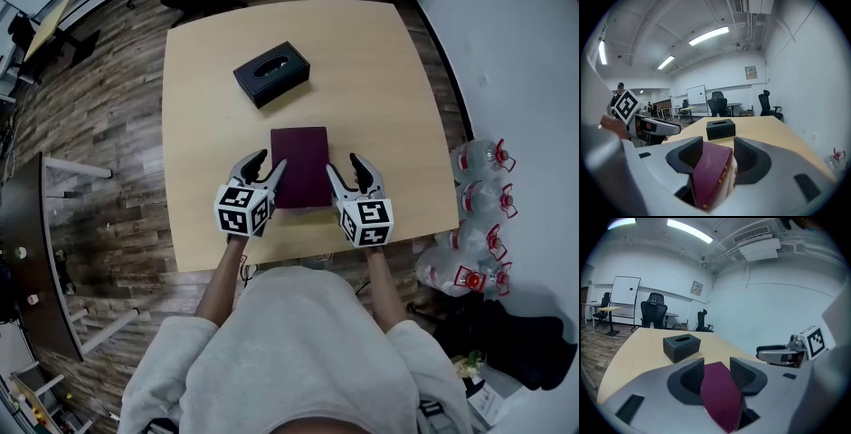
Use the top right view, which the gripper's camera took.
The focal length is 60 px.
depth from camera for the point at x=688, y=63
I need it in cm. 284
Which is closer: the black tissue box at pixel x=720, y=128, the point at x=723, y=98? black tissue box at pixel x=720, y=128
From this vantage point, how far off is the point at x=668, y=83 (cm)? 350
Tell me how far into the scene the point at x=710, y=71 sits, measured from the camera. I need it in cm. 279
